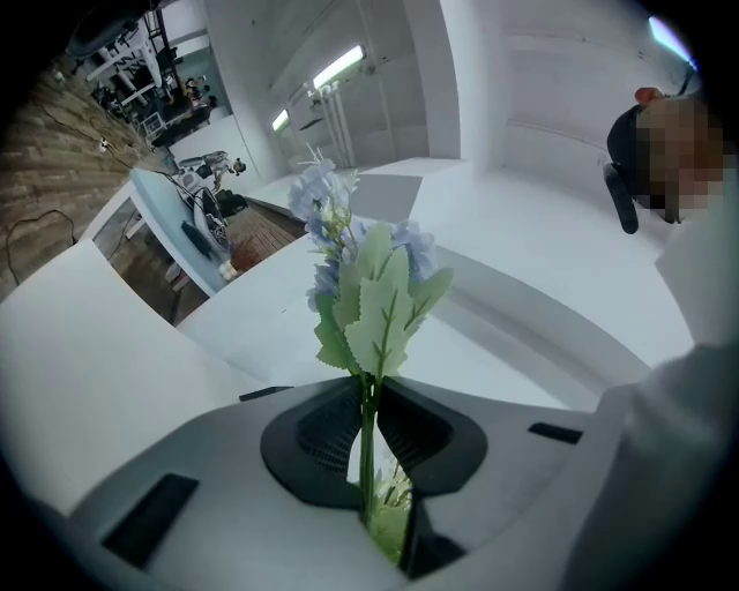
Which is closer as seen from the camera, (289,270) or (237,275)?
(289,270)

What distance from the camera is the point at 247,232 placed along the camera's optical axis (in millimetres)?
1777

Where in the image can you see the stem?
(367, 444)

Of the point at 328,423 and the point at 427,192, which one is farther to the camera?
the point at 427,192

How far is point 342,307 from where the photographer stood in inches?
3.90

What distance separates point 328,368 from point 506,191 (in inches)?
51.59

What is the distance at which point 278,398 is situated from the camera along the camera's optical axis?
70 millimetres

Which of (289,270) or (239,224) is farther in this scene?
(239,224)

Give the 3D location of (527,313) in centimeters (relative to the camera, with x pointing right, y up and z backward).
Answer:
(47.8, -6.3, -41.5)

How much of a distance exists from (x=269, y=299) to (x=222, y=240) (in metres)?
0.662

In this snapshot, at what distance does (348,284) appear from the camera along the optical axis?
0.099 m

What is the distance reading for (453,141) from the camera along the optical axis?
75.3 cm

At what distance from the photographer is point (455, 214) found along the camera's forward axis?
2.245 ft

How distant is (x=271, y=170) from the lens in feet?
13.179

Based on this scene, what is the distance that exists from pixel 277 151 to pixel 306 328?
5.782m

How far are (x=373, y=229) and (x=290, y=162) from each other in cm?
602.3

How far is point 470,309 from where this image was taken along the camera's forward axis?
21.35 inches

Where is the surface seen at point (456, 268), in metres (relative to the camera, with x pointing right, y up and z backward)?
(0.301, 0.082, -0.551)
